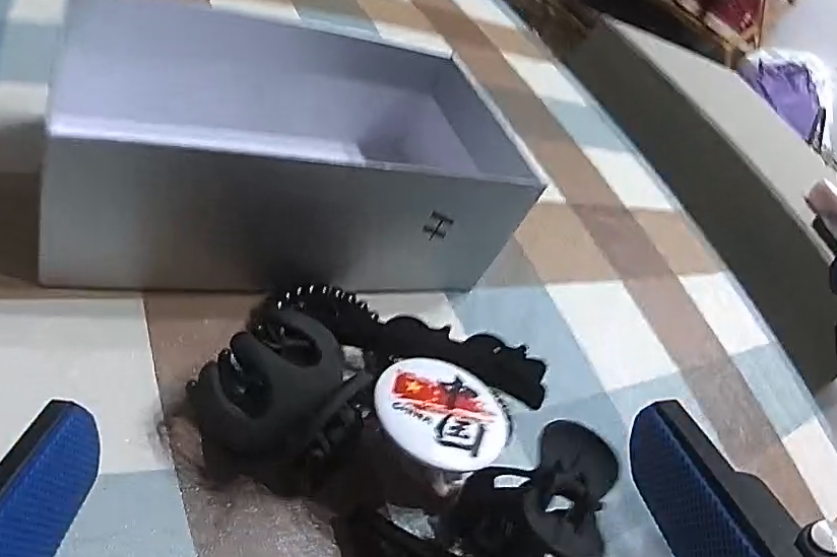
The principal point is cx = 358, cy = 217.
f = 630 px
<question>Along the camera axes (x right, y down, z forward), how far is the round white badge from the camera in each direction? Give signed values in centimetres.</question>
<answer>2.3, 5.4, 17.4</answer>
